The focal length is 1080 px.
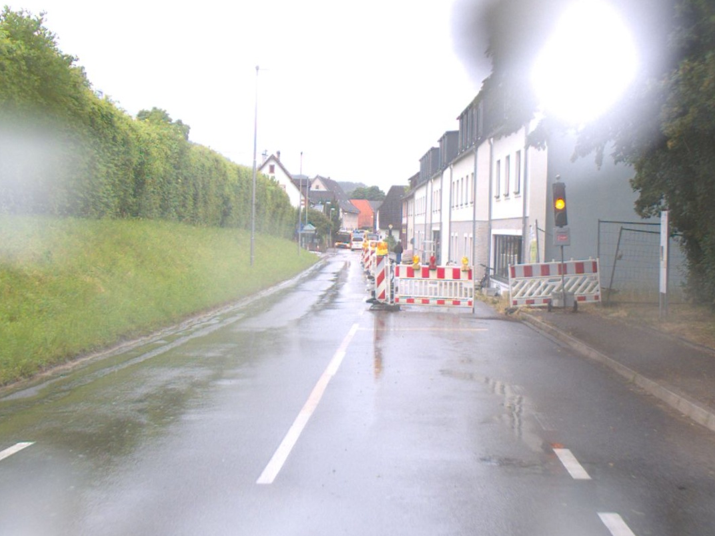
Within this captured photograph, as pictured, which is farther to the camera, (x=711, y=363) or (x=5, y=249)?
(x=5, y=249)

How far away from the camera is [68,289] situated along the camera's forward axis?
60.3ft

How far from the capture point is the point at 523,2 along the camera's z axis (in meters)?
16.1

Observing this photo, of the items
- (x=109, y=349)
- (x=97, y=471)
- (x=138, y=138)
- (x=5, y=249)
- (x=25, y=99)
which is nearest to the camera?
(x=97, y=471)

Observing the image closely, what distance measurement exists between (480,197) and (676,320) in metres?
28.9

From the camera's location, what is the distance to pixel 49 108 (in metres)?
25.8

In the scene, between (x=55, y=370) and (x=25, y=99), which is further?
(x=25, y=99)

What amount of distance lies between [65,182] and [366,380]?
30.1ft

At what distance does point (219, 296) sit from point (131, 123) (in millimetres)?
8215

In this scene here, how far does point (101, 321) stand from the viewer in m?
17.3

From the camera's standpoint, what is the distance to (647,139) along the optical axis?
17.9m

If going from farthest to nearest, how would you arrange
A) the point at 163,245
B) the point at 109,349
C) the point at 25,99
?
1. the point at 163,245
2. the point at 25,99
3. the point at 109,349

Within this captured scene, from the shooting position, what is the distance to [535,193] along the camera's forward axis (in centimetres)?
3290

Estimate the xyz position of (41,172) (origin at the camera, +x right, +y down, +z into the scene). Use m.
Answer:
(-7.19, -2.07, 24.71)

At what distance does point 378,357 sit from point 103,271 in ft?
25.6

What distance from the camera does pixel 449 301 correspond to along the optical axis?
1029 inches

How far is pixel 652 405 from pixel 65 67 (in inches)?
754

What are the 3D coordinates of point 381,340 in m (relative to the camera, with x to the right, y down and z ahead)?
(0.60, 1.73, 27.04)

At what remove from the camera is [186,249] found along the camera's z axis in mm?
32589

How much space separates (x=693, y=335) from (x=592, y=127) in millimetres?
8509

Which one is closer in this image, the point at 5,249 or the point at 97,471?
the point at 97,471

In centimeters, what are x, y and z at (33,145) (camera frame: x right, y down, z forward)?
(-736, -266, 2475)

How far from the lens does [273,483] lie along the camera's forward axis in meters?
7.02
